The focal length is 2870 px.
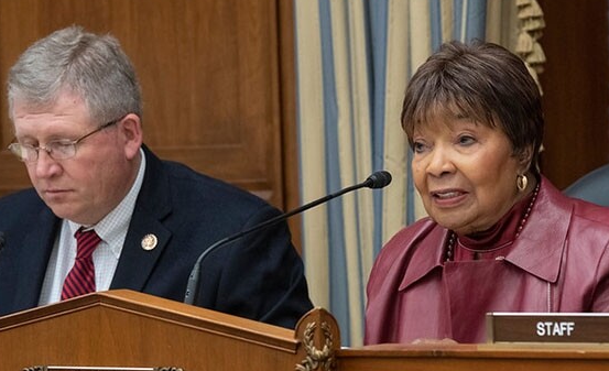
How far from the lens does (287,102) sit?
780 cm

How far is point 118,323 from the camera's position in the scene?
353 cm

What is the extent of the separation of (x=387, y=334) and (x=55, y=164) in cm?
84

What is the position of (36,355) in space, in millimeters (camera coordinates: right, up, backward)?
(-337, -214, -3619)

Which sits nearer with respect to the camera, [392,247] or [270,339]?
[270,339]

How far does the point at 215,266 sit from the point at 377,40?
1821mm

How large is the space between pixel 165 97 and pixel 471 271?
3.23 metres

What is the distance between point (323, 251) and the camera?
7.36 meters

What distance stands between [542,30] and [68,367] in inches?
138

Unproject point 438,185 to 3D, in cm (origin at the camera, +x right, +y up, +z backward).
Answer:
(22, 0, -477)

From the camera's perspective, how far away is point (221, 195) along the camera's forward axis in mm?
5800

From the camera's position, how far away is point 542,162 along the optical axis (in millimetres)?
7138

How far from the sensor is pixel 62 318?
360 centimetres

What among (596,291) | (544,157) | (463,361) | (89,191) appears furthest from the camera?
(544,157)

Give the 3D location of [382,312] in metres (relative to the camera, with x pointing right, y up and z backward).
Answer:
(0.14, -0.22, -5.08)

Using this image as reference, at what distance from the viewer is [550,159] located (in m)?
7.24

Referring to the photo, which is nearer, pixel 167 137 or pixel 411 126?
pixel 411 126

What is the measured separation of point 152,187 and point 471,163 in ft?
3.96

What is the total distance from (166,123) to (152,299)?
172 inches

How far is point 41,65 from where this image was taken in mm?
5584

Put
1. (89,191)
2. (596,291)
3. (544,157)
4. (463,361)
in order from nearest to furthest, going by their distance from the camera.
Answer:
(463,361) < (596,291) < (89,191) < (544,157)

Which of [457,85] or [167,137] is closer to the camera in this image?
[457,85]

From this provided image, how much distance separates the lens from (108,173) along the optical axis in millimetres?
5624
